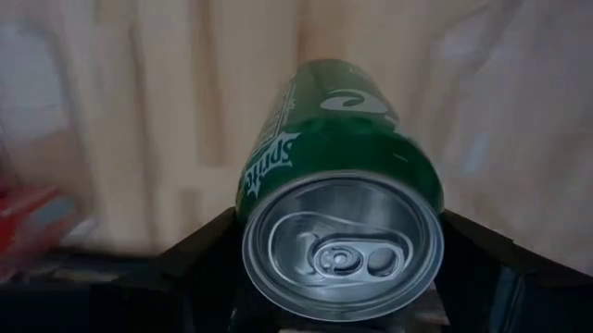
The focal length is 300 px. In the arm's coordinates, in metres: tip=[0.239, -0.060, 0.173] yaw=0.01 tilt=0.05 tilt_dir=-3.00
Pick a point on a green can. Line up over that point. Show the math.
Green can: at (342, 176)
Spot straight below the gripper: (326, 221)
Gap right in the picture ≈ 0.002 m
Gap up in the picture ≈ 0.027 m
Picture right, in the arm's axes = (cos(yaw), sin(yaw)) = (cos(0.01), sin(0.01)) = (1.000, 0.010)
Picture up, in the arm's axes = (-sin(yaw), cos(yaw)) = (-0.010, 1.000)
Move = gap right × picture right + gap up × picture up = 0.002 × (1.000, 0.010) + 0.027 × (-0.010, 1.000) = (0.002, 0.027) m
Target = tip + move = (0.239, -0.060) + (0.002, 0.027) = (0.241, -0.033) m
Length of the move = √(0.002² + 0.027²) = 0.027 m
Lined up to begin with (within 0.02 m)? 0.027 ≥ 0.02, so no
